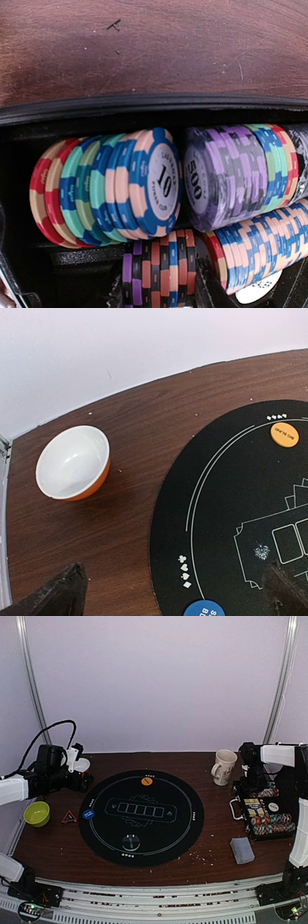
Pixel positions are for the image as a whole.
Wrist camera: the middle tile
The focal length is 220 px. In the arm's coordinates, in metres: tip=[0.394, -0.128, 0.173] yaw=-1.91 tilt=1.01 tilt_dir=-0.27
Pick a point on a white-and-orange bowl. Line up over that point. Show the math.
White-and-orange bowl: at (73, 463)
Spot straight below the gripper: (190, 586)
Offset right in the picture ~ -0.174 m
Offset up in the picture ~ 0.168 m
Picture right, in the arm's axes = (cos(yaw), sin(yaw)) = (cos(-1.91), sin(-1.91)) = (-0.333, -0.943)
Picture up, in the arm's axes = (-sin(yaw), cos(yaw)) = (0.943, -0.333)
Move = offset right * picture right + offset up * picture up = -0.174 * (-0.333, -0.943) + 0.168 * (0.943, -0.333) = (0.216, 0.108) m
New position = tip + move = (0.394, -0.128) + (0.216, 0.108) = (0.610, -0.020) m
Length of the move = sqrt(0.216**2 + 0.108**2) = 0.241 m
Lined up before moving (within 0.02 m)? 0.241 >= 0.02, so no
